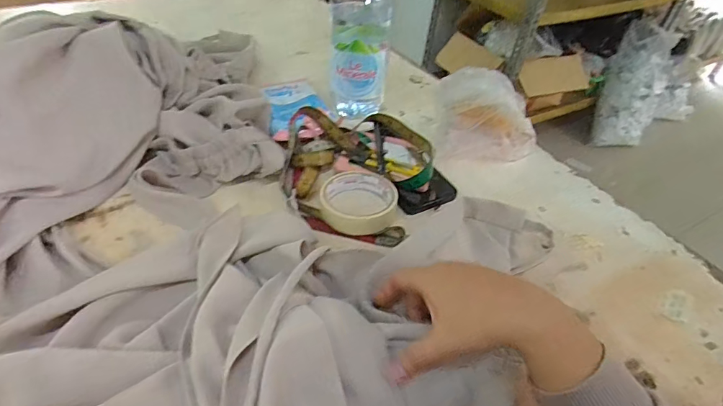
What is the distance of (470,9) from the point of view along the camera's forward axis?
5.636 feet

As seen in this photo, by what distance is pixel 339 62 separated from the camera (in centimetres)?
60.5

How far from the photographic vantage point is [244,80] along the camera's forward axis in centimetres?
67.7

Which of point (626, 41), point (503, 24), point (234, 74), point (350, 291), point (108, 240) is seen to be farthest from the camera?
point (626, 41)

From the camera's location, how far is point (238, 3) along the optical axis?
1002mm

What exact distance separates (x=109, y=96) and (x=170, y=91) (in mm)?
86

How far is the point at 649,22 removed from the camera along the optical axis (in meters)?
2.072

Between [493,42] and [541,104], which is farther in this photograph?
[541,104]

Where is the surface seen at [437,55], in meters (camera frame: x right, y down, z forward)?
(0.335, -0.650, 1.918)

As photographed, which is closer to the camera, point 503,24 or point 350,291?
point 350,291

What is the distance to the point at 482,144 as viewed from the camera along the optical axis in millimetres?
575

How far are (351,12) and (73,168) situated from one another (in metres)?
0.403

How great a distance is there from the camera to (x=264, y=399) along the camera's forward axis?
0.288 meters

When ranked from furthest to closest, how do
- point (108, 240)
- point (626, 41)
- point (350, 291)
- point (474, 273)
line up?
point (626, 41), point (108, 240), point (350, 291), point (474, 273)

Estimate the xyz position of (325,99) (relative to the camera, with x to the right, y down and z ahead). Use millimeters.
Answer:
(-57, -166, 700)

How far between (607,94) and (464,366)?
81.36 inches

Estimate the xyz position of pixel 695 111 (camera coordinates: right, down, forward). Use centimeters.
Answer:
(173.8, -47.8, 226.5)

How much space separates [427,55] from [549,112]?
69.3 cm

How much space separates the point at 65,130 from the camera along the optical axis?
49.2cm

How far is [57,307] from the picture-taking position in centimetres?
36.3

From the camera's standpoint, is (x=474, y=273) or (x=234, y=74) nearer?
(x=474, y=273)

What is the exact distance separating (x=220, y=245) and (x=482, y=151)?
353 mm

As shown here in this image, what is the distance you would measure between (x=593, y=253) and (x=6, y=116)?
65.9 centimetres
